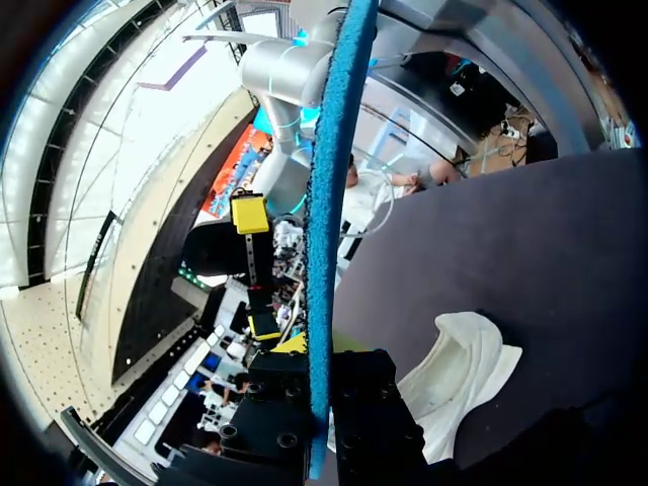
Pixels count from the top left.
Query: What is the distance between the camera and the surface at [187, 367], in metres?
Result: Around 4.671 m.
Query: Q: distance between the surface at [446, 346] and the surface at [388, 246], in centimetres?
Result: Straight line: 53.7 cm.
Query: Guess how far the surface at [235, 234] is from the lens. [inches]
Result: I'd estimate 9.1 in.
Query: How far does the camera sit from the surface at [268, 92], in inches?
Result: Approximately 12.6 in.
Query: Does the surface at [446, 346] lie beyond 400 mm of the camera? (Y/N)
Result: N
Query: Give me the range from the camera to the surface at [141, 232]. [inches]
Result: Its depth is about 160.8 in.
